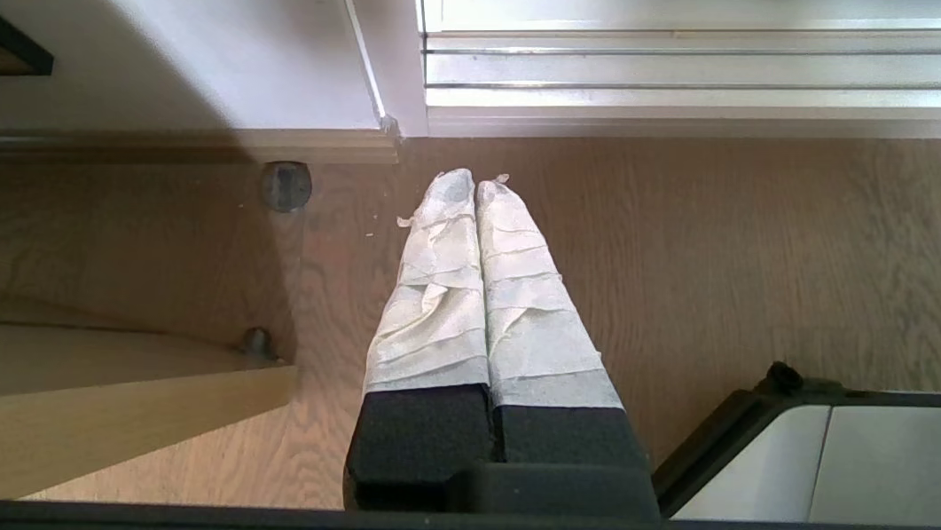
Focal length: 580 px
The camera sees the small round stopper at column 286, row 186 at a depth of 68.2 cm.
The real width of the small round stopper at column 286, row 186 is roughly 5.9 cm.
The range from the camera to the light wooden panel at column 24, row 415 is 22.3 cm.
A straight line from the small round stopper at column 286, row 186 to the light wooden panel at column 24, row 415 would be 47.3 cm long.
